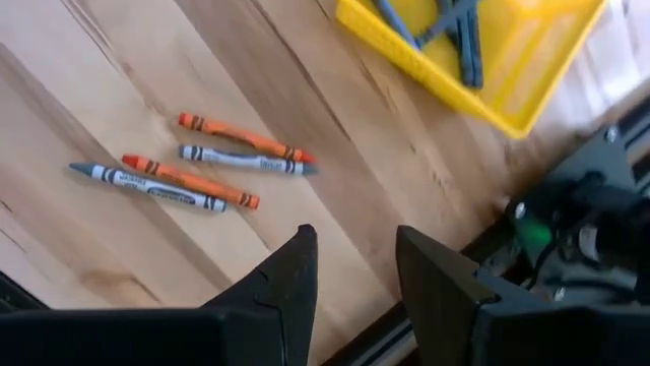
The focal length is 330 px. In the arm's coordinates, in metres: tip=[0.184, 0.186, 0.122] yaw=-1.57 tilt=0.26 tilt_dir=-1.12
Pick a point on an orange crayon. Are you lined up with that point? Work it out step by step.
Orange crayon: at (201, 184)
Going straight down, the gripper lands at: (303, 166)
Gap right in the image ≈ -0.068 m
Gap up in the image ≈ -0.008 m
Image right, in the arm's axes = (cos(yaw), sin(yaw)) = (cos(-1.57), sin(-1.57)) = (0.001, -1.000)
Image up, in the arm's axes = (-sin(yaw), cos(yaw)) = (1.000, 0.001)
Move = gap right * image right + gap up * image up = -0.068 * (0.001, -1.000) + (-0.008) * (1.000, 0.001) = (-0.008, 0.068) m
Goal = tip + move = (0.184, 0.186) + (-0.008, 0.068) = (0.176, 0.254) m
Distance to move = sqrt((-0.008)^2 + 0.068^2) = 0.068 m
Lined up (within 0.02 m)? 0.068 >= 0.02, so no
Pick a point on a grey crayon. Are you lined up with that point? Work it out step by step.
Grey crayon: at (114, 176)
Going straight down, the gripper lands at: (303, 166)
Gap right in the image ≈ -0.117 m
Gap up in the image ≈ 0.000 m
Image right, in the arm's axes = (cos(yaw), sin(yaw)) = (cos(-1.57), sin(-1.57)) = (0.001, -1.000)
Image up, in the arm's axes = (-sin(yaw), cos(yaw)) = (1.000, 0.001)
Move = gap right * image right + gap up * image up = -0.117 * (0.001, -1.000) + 0.000 * (1.000, 0.001) = (0.000, 0.117) m
Goal = tip + move = (0.184, 0.186) + (0.000, 0.117) = (0.184, 0.303) m
Distance to move = sqrt(0.000^2 + 0.117^2) = 0.117 m
Lined up (within 0.02 m)? 0.117 >= 0.02, so no
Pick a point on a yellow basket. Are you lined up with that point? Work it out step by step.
Yellow basket: at (533, 29)
Going straight down, the gripper lands at: (303, 166)
Gap right in the image ≈ 0.171 m
Gap up in the image ≈ 0.098 m
Image right, in the arm's axes = (cos(yaw), sin(yaw)) = (cos(-1.57), sin(-1.57)) = (0.001, -1.000)
Image up, in the arm's axes = (-sin(yaw), cos(yaw)) = (1.000, 0.001)
Move = gap right * image right + gap up * image up = 0.171 * (0.001, -1.000) + 0.098 * (1.000, 0.001) = (0.098, -0.171) m
Goal = tip + move = (0.184, 0.186) + (0.098, -0.171) = (0.282, 0.015) m
Distance to move = sqrt(0.098^2 + (-0.171)^2) = 0.197 m
Lined up (within 0.02 m)? 0.197 >= 0.02, so no
